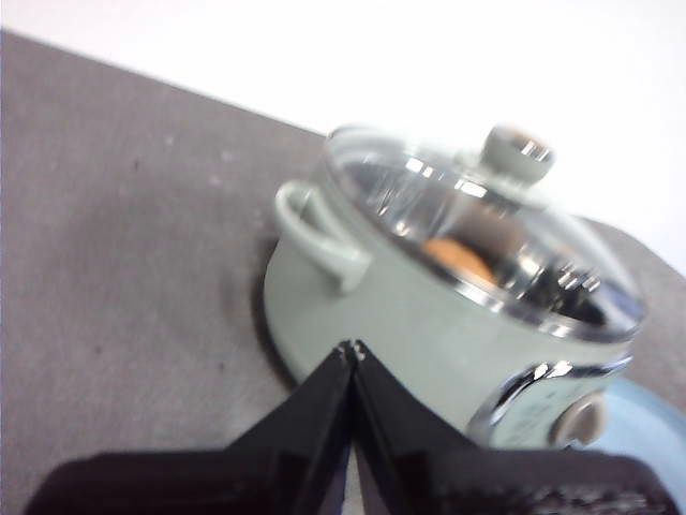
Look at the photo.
Operator: Could you estimate how far the handle is from the fingertips of the gripper?
A: 25.5 centimetres B: 52.8 centimetres C: 12.3 centimetres
Robot: C
